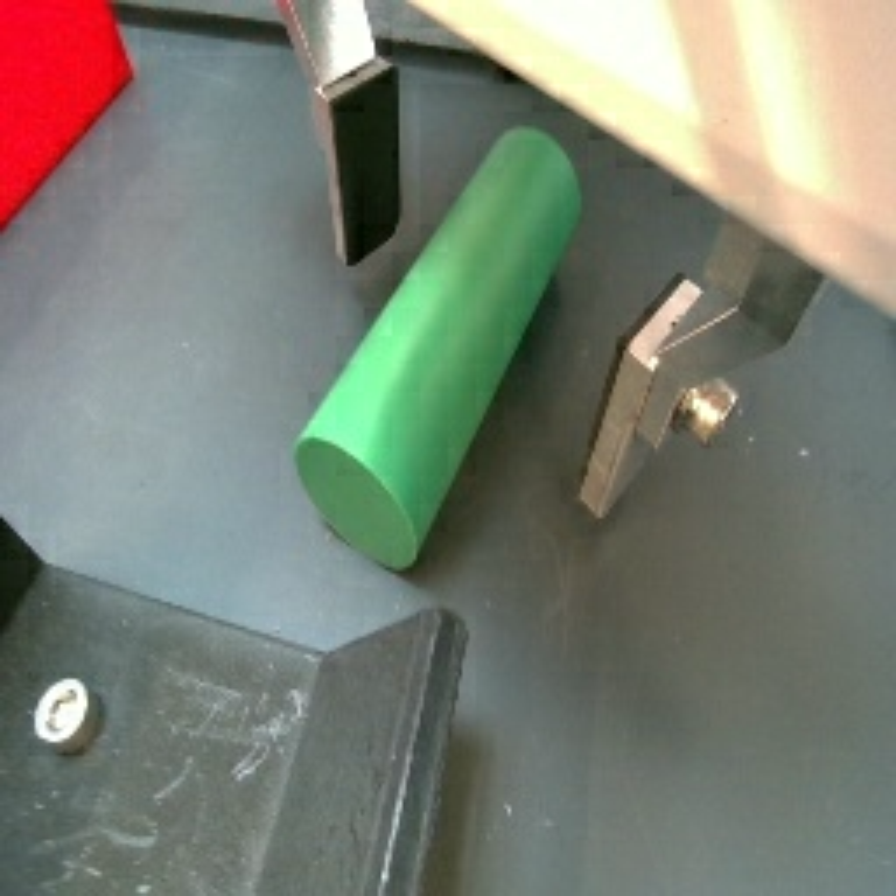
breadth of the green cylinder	0.030 m
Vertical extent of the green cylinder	0.032 m
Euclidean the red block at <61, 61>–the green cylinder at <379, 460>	0.207 m
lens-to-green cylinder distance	0.110 m
